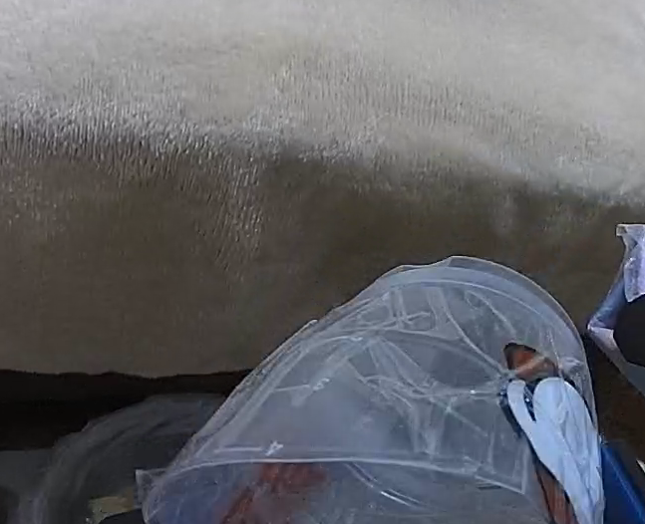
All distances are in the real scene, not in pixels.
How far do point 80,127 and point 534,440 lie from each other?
14.0 cm

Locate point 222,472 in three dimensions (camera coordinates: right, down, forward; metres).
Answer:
(-0.015, 0.029, 0.082)

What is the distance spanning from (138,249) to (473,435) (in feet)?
0.486

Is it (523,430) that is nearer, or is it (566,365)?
(523,430)

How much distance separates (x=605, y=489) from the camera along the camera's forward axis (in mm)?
90

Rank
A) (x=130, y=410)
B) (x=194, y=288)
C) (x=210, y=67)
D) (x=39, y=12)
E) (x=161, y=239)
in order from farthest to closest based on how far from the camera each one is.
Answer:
(x=130, y=410) → (x=194, y=288) → (x=161, y=239) → (x=210, y=67) → (x=39, y=12)

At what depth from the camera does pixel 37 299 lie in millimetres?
199

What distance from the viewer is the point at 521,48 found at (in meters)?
0.239

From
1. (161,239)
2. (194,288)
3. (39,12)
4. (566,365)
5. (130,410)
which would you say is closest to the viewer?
(566,365)

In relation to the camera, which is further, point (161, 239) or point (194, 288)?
point (194, 288)

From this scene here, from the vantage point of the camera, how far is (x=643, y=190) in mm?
272

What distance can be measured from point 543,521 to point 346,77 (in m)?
0.159

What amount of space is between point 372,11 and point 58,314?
155mm

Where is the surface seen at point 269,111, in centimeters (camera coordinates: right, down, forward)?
(-1.6, -4.5, 18.1)

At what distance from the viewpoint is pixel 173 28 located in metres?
0.169

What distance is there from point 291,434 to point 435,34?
18.0cm

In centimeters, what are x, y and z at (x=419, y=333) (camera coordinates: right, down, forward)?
(1.5, 1.1, 9.4)

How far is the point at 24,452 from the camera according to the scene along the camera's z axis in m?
0.468

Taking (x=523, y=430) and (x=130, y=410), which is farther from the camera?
(x=130, y=410)

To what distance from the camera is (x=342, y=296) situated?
0.258m

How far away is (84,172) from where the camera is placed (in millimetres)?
166

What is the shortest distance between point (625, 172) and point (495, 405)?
22.7cm

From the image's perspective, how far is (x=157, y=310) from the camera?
0.226 meters
